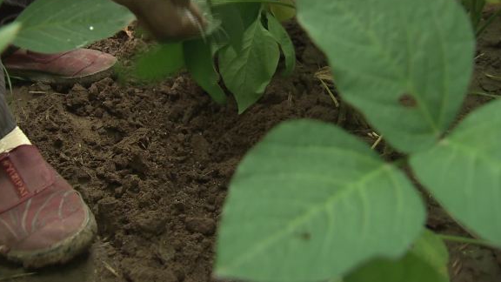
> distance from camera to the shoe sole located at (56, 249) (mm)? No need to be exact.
~1012 mm
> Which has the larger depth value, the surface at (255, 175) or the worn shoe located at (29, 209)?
the worn shoe located at (29, 209)
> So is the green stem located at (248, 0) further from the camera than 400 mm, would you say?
yes
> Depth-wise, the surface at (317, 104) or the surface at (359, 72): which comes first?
the surface at (359, 72)
